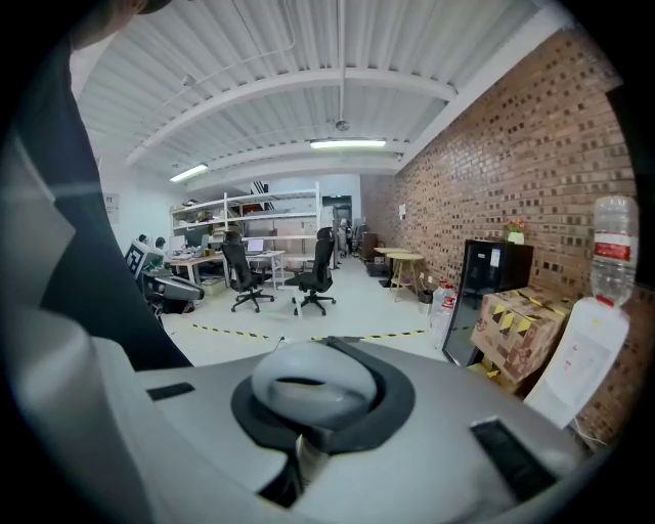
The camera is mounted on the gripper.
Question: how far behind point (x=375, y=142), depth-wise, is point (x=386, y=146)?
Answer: approx. 0.56 metres

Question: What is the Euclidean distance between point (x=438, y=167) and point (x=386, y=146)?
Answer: approx. 1.37 metres

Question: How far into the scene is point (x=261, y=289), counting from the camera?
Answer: approx. 2.57 metres

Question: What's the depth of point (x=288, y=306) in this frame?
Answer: approx. 2.08 metres

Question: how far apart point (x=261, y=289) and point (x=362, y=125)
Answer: approx. 3.29 metres

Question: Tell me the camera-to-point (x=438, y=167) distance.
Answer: approx. 1.62 metres

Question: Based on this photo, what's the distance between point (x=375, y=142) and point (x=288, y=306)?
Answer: approx. 2.76 metres

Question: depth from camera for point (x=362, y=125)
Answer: approx. 2.03 metres

